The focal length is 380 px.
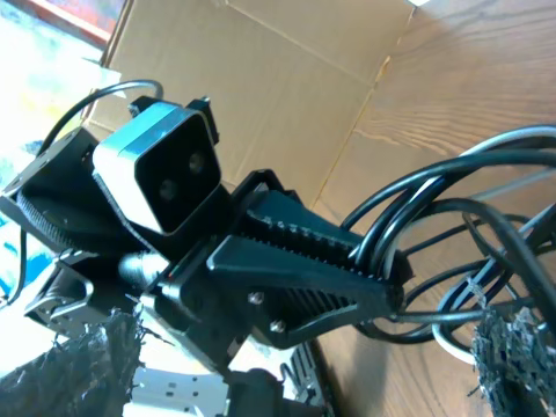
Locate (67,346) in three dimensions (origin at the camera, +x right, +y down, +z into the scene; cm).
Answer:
(-4.1, 2.7, 7.5)

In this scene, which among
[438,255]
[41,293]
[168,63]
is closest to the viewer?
[41,293]

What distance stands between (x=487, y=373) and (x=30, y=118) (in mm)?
1064

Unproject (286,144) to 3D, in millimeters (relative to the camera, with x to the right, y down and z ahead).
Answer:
(24, -166, 971)

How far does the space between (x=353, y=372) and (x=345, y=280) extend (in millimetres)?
455

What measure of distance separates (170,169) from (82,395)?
91 mm

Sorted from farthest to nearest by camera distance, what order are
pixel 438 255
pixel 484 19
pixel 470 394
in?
pixel 484 19, pixel 438 255, pixel 470 394

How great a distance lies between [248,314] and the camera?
18.1 centimetres

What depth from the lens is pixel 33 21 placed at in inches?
33.62

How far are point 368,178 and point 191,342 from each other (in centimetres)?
64.4

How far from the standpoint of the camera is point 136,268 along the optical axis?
0.243m

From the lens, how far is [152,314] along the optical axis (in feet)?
0.558

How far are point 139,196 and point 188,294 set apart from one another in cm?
4.8

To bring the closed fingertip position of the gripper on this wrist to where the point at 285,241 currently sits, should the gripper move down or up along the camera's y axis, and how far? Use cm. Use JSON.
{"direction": "up", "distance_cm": 1.9}

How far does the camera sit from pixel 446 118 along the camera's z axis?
578 mm

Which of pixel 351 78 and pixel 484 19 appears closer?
pixel 484 19

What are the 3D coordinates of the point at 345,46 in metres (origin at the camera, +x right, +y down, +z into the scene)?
(0.169, -0.400, 0.918)

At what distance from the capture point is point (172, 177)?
15.3 cm

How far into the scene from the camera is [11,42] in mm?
862

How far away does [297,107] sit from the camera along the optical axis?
949 millimetres

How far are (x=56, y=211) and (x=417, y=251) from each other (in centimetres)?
43.9

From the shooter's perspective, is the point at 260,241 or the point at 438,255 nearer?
the point at 260,241

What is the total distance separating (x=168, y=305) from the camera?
0.559 ft

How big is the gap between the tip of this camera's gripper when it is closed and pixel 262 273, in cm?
6.5

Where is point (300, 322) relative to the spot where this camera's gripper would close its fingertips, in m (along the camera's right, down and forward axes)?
(0.006, 0.020, 0.083)

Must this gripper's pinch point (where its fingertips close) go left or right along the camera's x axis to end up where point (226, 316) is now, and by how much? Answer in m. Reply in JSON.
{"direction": "left", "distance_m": 0.030}
